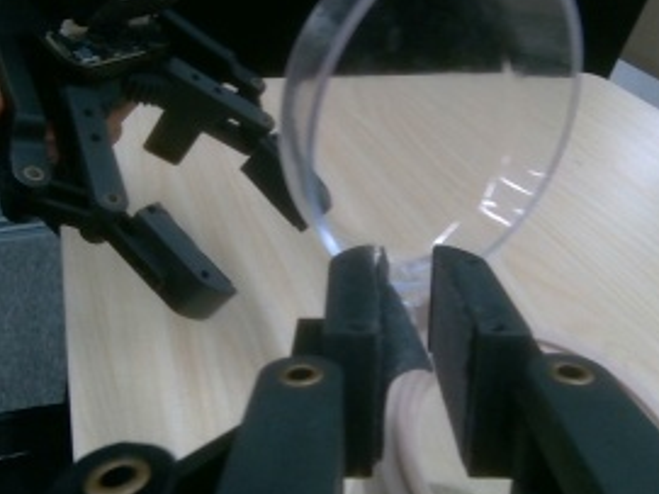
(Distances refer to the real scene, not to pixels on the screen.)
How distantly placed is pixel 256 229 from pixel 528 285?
0.166m

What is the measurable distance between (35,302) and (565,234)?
1.113 meters

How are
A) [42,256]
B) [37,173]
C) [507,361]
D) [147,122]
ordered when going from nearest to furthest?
[507,361] → [37,173] → [147,122] → [42,256]

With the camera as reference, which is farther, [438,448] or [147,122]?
[147,122]

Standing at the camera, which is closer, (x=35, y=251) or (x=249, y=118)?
(x=249, y=118)

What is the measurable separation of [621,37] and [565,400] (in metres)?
1.445

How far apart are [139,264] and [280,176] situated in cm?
8.0

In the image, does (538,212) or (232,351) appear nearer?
(232,351)

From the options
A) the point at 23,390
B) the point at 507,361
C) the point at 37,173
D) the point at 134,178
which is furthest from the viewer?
the point at 23,390

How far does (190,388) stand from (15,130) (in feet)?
0.400

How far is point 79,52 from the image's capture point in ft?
0.600

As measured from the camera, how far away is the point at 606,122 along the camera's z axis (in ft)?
1.701

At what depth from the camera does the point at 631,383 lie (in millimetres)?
257

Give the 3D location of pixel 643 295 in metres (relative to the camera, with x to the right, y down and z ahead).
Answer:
(0.191, 0.030, 0.312)

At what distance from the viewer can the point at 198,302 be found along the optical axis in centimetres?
17.6

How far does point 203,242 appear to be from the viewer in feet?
1.006

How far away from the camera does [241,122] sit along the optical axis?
0.228m

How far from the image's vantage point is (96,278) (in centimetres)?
27.5

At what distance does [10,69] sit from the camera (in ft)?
0.558

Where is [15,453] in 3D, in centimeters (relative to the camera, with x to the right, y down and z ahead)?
(-22.0, 14.6, 37.8)

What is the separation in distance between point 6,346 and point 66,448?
2.602ft

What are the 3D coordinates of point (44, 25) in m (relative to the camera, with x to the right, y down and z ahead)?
(-0.095, -0.074, 0.181)

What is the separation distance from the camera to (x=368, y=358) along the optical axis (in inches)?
2.88
